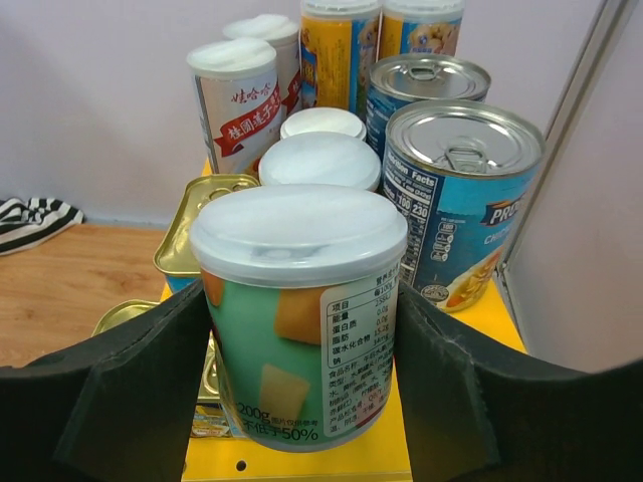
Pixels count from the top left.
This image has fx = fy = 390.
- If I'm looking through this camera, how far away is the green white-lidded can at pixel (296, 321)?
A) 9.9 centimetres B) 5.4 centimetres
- A
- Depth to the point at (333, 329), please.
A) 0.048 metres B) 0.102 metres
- B
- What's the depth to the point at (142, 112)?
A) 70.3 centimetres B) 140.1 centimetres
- A
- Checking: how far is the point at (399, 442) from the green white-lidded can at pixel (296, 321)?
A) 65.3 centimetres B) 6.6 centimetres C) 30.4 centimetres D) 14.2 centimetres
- D
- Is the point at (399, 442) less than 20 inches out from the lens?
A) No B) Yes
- B
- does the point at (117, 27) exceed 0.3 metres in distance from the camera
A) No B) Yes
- B
